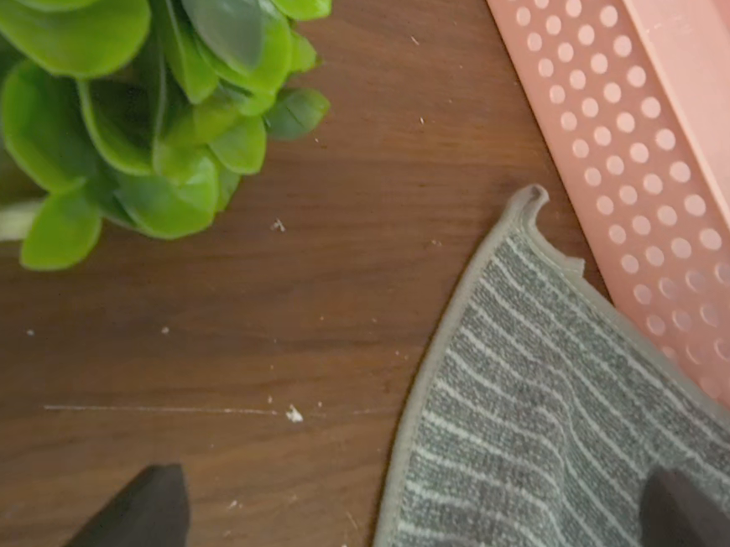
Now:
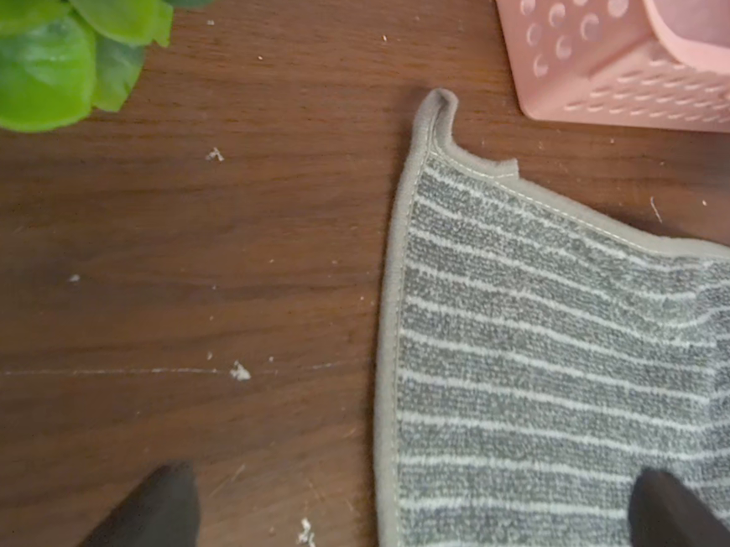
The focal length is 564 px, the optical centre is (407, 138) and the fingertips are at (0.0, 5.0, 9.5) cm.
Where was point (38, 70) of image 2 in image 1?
[180, 191]
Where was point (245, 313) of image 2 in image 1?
[299, 363]
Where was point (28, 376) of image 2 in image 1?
[127, 411]
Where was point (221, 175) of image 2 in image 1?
[282, 243]
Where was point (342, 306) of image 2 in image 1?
[380, 359]
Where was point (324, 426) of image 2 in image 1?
[362, 465]
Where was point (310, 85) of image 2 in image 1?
[357, 163]
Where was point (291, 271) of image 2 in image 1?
[338, 327]
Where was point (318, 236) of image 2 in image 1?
[361, 297]
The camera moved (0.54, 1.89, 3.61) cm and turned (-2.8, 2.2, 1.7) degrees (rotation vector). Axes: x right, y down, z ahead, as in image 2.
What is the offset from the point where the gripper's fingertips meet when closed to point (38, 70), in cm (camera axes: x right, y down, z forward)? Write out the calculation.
In image 1: (180, 191)
Lens distortion: small
Corrected for the turn = (180, 191) rotated by (2.8, -2.2, -1.7) degrees = (157, 171)
Disparity in x = 157 - 38 = 119 px
Pixels from centre = 157 - 407 = -250 px
Depth = (focal length · move right - pixels from centre · move ahead) / disparity = (564 · 0.54 - (-250) · 3.61) / 119 = (304.56 - (-902.5)) / 119 = 1207.06 / 119 = 10.1 cm
Right of the camera = (x - centre x) · depth / focal length = (38 - 407) · 10.1 / 564 = -6.6 cm
Down from the camera = (y - centre y) · depth / focal length = (70 - 138) · 10.1 / 564 = -1.2 cm
From the fingertips = (right, down, depth) - fingertips = (-6.6, -1.2, 10.1) - (0.0, 5.0, 9.5) = (-6.6, -6.2, 0.6) cm
Between the fingers? no
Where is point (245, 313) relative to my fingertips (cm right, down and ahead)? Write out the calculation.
In image 1: (299, 363)
Lens distortion: small
Corrected for the turn = (299, 363) rotated by (2.8, -2.2, -1.7) degrees = (285, 337)
Disparity in x = 285 - 245 = 40 px
Pixels from centre = 285 - 407 = -122 px
Depth = (focal length · move right - pixels from centre · move ahead) / disparity = (564 · 0.54 - (-122) · 3.61) / 40 = (304.56 - (-440.42)) / 40 = 744.98 / 40 = 18.6 cm
Right of the camera ≈ -5.3 cm
Down from the camera ≈ 5.4 cm
From the fingertips = (right, down, depth) - fingertips = (-5.3, 5.4, 18.6) - (0.0, 5.0, 9.5) = (-5.3, 0.4, 9.1) cm
Between the fingers? no
